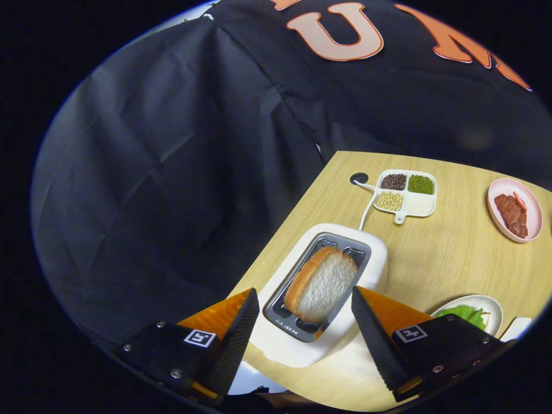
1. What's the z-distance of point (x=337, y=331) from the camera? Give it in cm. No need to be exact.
Roughly 14 centimetres
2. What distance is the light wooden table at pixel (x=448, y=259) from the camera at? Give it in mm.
Roughly 232 millimetres
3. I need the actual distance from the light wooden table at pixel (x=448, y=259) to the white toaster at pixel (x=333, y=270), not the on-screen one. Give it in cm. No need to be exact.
Roughly 28 centimetres
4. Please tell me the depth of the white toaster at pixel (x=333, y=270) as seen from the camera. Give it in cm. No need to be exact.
Roughly 17 centimetres
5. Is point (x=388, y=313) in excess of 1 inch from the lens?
Yes
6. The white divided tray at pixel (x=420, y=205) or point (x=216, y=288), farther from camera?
Point (x=216, y=288)
